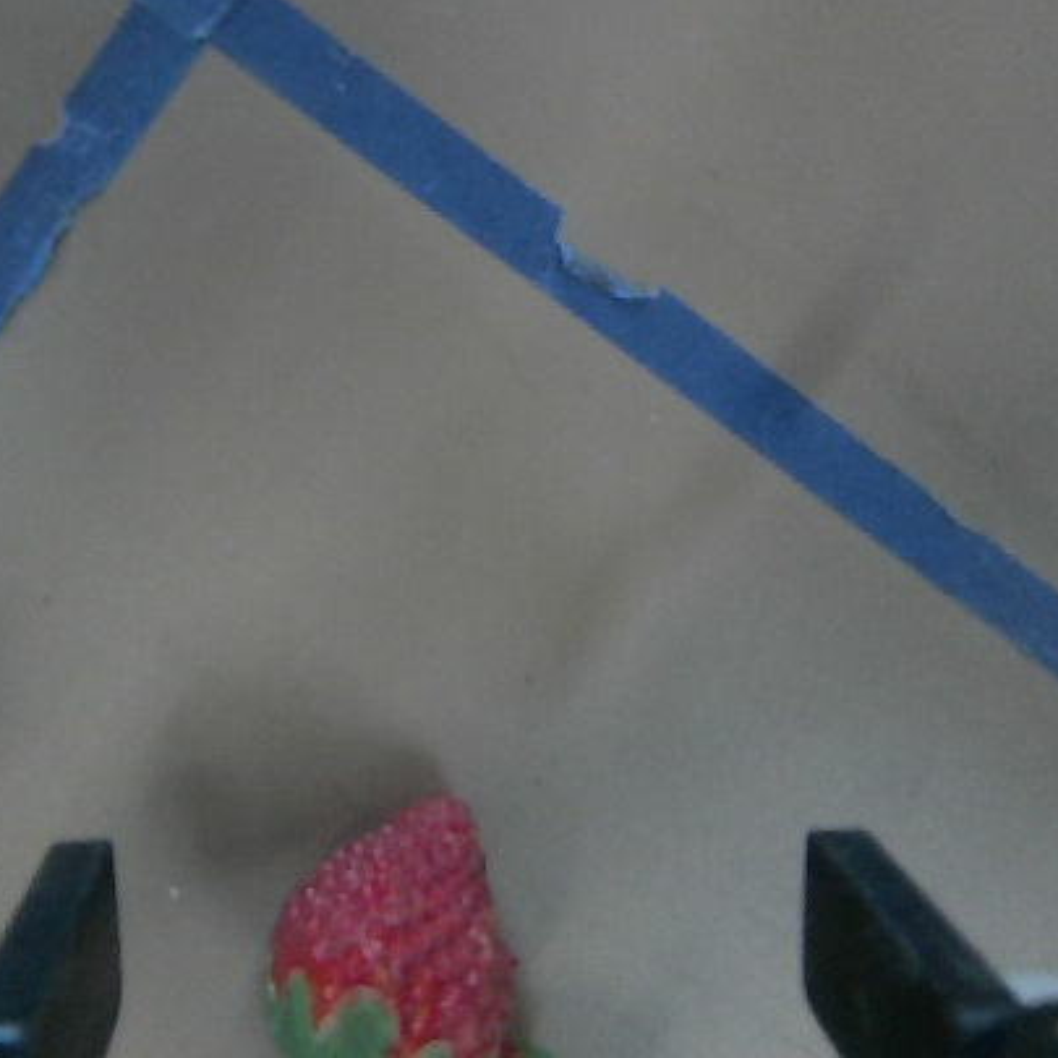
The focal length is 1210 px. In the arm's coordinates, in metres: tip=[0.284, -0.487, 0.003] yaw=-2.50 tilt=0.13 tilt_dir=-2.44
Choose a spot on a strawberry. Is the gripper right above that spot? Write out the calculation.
Strawberry: at (390, 954)
Spot straight below the gripper: (453, 871)
Offset right in the image: about -0.011 m
Offset up in the image: about -0.001 m
Image right, in the arm's axes = (cos(yaw), sin(yaw)) = (cos(-2.50), sin(-2.50)) = (-0.801, -0.598)
Image up, in the arm's axes = (-sin(yaw), cos(yaw)) = (0.598, -0.801)
Move = offset right * image right + offset up * image up = -0.011 * (-0.801, -0.598) + (-0.001) * (0.598, -0.801) = (0.008, 0.007) m
Target = tip + move = (0.284, -0.487) + (0.008, 0.007) = (0.292, -0.480) m
Length of the move = sqrt(0.008^2 + 0.007^2) = 0.011 m
Lined up (within 0.02 m)? 0.011 < 0.02, so yes
